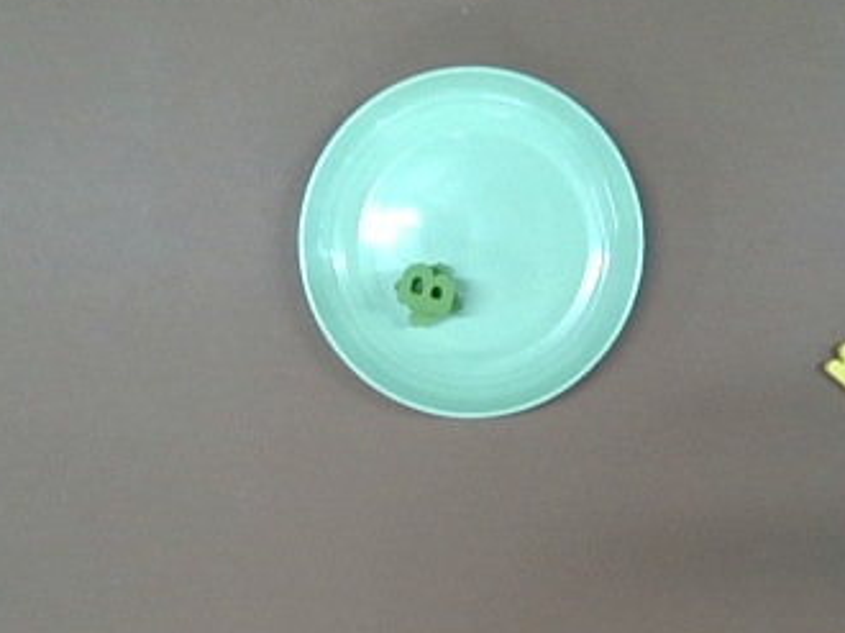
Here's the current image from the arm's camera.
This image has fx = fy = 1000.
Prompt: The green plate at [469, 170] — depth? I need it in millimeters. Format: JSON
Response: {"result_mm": 586}

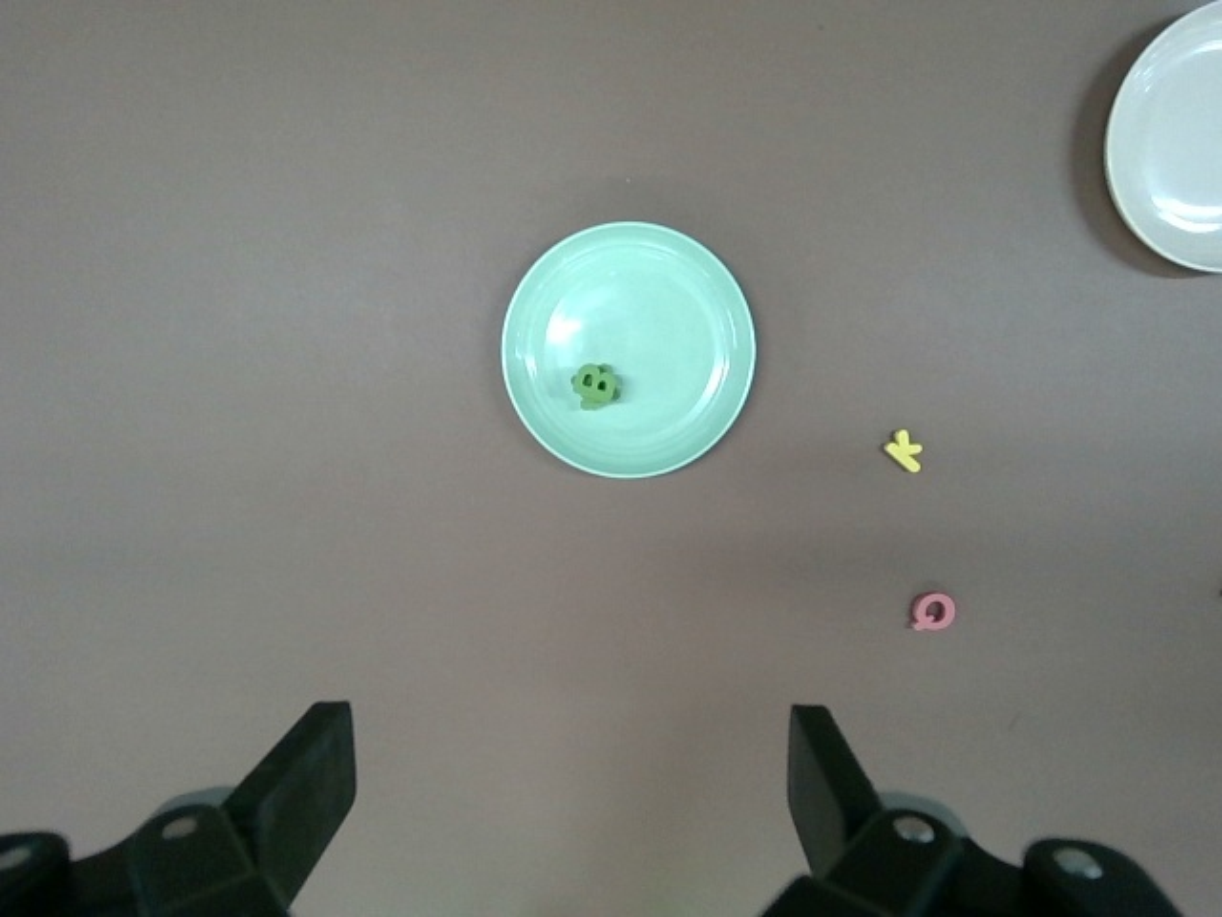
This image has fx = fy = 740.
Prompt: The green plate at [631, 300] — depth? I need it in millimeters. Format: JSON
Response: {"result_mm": 597}

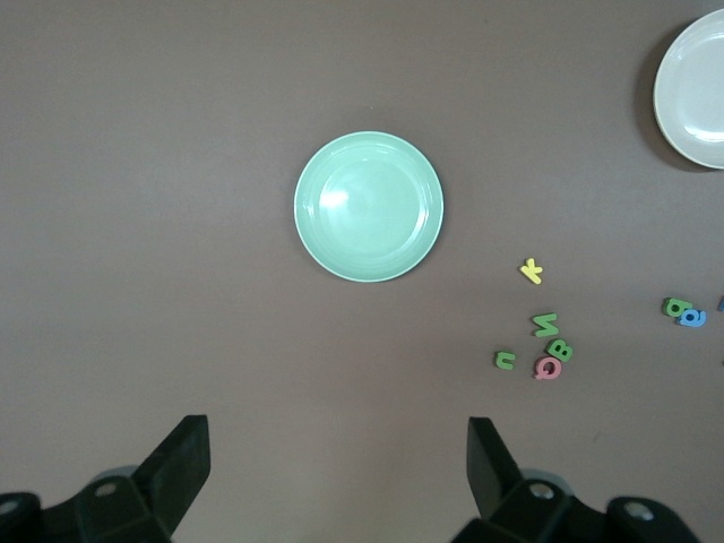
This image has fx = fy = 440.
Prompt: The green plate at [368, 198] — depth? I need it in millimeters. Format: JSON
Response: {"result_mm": 605}

